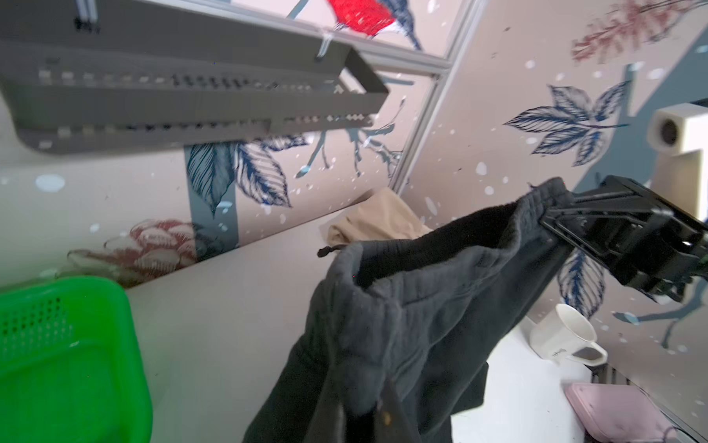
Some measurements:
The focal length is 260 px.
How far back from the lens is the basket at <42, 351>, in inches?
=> Somewhere near 14.3 inches.
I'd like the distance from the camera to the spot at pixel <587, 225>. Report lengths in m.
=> 0.265 metres from the camera.
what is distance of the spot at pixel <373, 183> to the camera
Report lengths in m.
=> About 0.877 metres from the camera.
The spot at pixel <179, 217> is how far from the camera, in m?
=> About 0.480 metres from the camera.
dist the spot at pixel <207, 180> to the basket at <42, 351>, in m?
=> 0.302 metres or so.
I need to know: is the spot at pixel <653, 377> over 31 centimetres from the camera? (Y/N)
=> Y.
